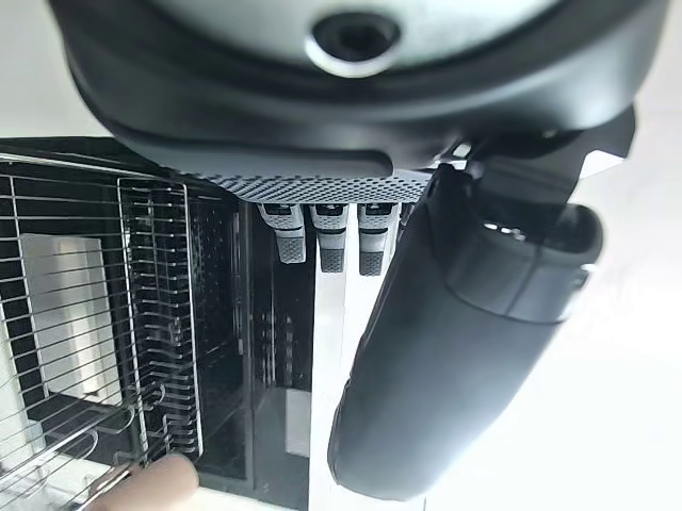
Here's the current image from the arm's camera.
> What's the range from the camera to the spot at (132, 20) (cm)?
4.0 centimeters, roughly.
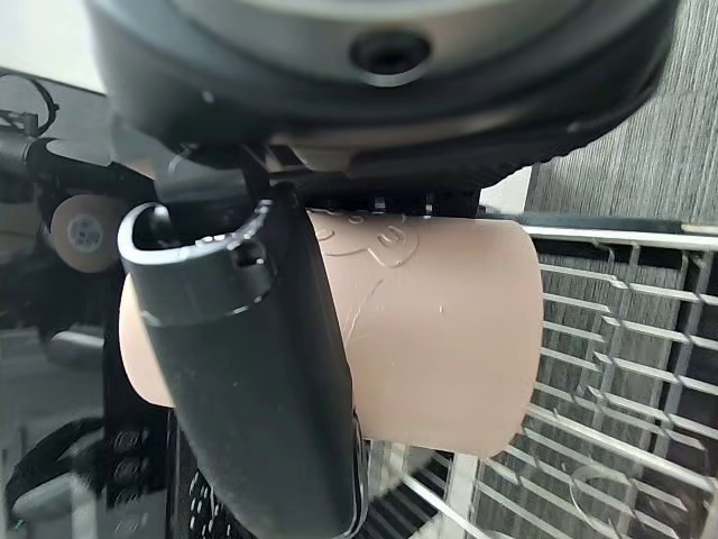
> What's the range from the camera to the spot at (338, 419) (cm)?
7.3 centimeters, roughly.
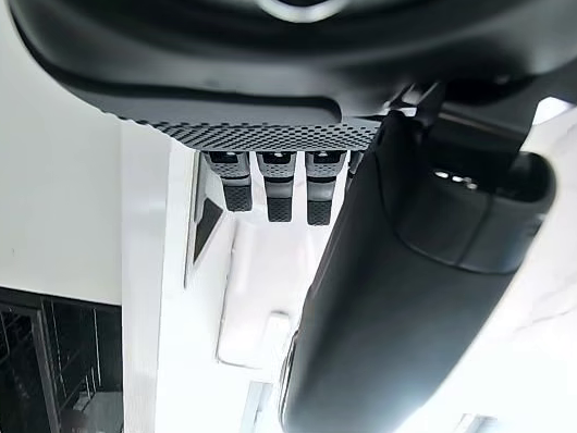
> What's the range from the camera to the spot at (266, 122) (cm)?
7.2 centimeters, roughly.
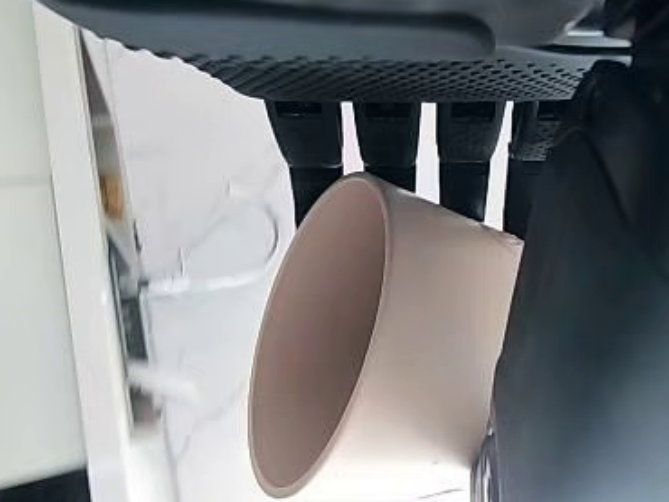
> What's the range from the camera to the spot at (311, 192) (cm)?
16.2 centimeters, roughly.
